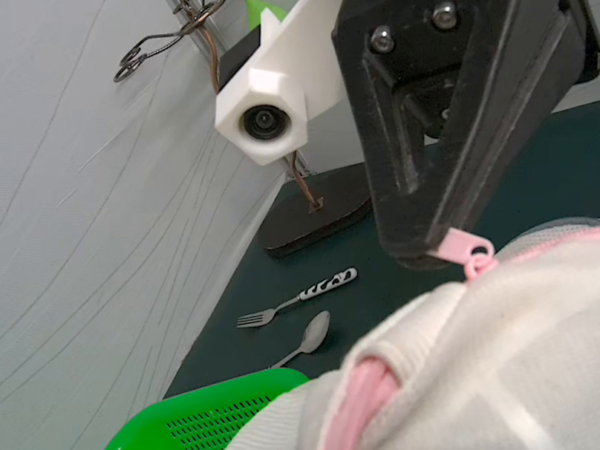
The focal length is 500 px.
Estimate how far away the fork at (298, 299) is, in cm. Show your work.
Real size ≈ 18.3 cm
Edges: (237, 327), (357, 273)
Apparent size = √((357 - 237)² + (327 - 273)²) = 132 px
Distance = focal length · real size / apparent size = 500 · 18.3 / 132 = 69.3 cm
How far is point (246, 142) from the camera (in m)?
0.187
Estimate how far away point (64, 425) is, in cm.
59.8
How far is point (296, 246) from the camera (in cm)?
74.8
